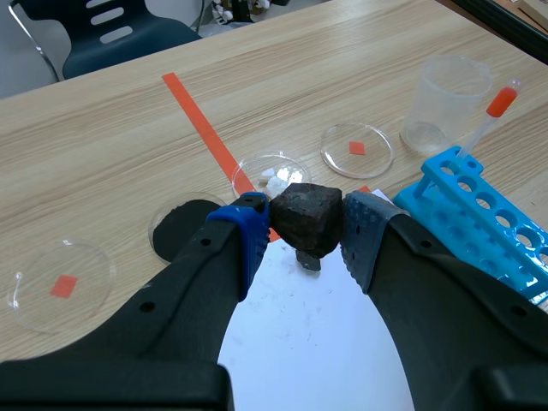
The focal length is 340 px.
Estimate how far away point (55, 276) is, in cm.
32.5
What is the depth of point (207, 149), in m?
0.423
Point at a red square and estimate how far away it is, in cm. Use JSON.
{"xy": [60, 283], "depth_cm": 32.1}
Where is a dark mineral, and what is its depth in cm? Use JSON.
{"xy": [307, 215], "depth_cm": 13.3}
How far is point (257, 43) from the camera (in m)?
0.555
